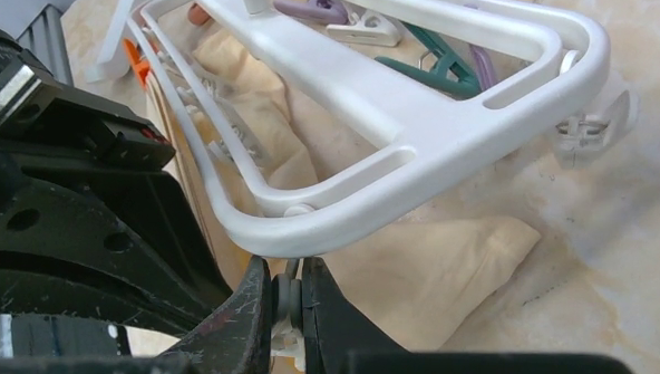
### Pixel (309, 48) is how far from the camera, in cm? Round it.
20

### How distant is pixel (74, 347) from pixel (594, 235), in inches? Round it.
14

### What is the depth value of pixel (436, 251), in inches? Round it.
9

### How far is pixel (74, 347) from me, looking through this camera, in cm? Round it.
35

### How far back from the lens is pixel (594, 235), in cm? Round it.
21

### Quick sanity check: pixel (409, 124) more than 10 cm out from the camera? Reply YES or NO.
YES

